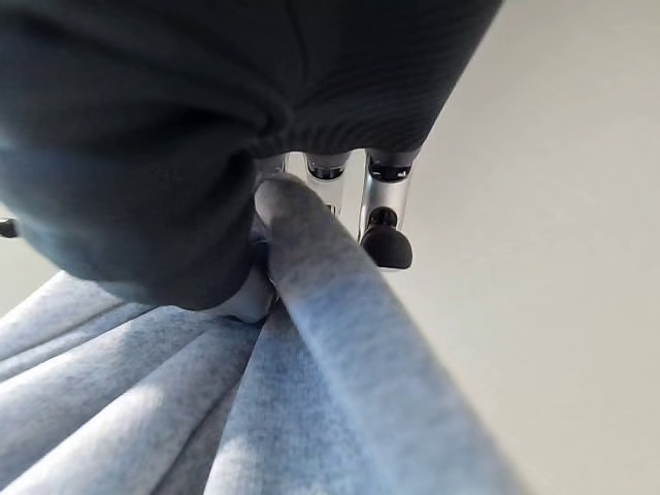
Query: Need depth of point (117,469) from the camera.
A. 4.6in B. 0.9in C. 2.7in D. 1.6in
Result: C
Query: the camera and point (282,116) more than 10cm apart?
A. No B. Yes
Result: A
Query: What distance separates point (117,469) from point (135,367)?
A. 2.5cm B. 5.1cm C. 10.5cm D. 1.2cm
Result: A
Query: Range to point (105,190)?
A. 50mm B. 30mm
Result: A
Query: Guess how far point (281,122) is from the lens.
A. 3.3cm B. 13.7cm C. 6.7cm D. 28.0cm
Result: C
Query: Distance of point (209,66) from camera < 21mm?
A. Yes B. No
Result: B
